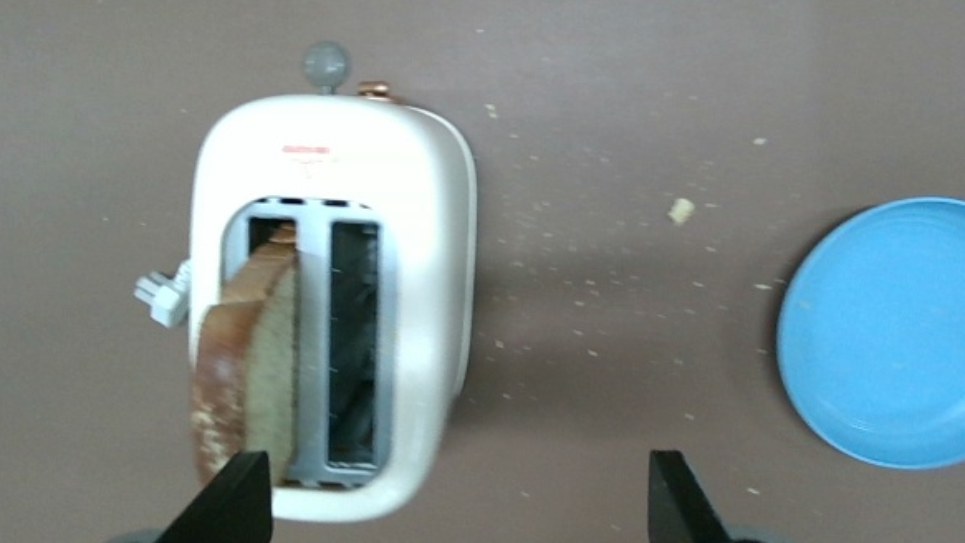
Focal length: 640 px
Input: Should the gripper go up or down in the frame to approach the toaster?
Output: Up.
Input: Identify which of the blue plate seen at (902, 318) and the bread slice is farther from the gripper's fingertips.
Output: The blue plate.
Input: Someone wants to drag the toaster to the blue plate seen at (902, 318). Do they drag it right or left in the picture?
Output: Right.
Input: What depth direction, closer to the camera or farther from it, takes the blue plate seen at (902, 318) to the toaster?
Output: Closer.
